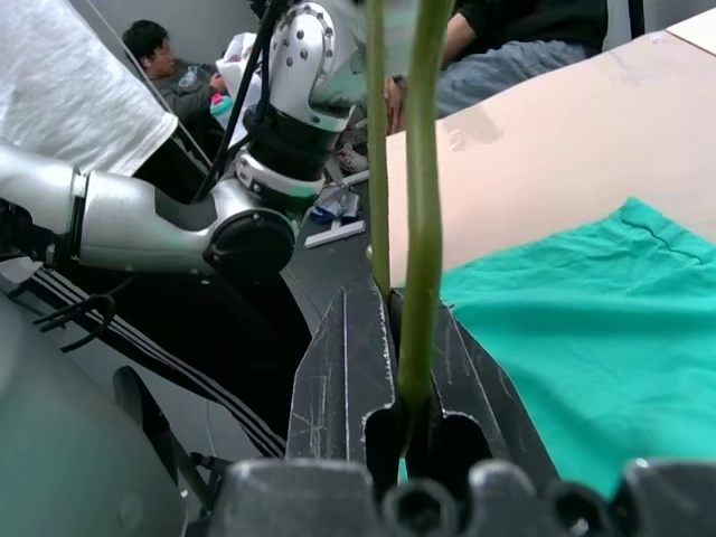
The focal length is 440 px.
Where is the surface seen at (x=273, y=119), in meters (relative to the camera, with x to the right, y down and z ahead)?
(-0.053, -0.098, 0.294)

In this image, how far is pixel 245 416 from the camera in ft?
2.512

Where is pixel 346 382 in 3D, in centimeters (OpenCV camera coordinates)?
(-0.1, 1.6, 6.2)

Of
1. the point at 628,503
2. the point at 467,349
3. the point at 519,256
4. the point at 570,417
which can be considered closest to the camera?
the point at 628,503

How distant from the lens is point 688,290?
27.3cm

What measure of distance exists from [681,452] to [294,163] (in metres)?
0.274

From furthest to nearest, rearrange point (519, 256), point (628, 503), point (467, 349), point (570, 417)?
point (519, 256) → point (570, 417) → point (467, 349) → point (628, 503)

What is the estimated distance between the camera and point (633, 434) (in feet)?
0.742

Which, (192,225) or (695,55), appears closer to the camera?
(192,225)

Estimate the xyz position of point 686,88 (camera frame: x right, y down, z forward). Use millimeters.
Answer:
(322, -173, 425)

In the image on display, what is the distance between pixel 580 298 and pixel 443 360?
27.1cm

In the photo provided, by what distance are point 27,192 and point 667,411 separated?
0.392 m

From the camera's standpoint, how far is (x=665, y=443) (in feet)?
0.710

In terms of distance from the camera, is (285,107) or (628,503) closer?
(628,503)

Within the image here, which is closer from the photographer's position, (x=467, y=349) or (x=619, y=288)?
(x=467, y=349)

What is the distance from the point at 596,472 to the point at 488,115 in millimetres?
433

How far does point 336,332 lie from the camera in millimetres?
71

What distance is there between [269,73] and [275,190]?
0.255ft

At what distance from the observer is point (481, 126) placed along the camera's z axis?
0.528 meters

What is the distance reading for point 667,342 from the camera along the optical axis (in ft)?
0.848

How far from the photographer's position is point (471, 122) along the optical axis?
54.6 centimetres

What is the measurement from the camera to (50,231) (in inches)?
11.36

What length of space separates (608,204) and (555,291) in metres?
0.104
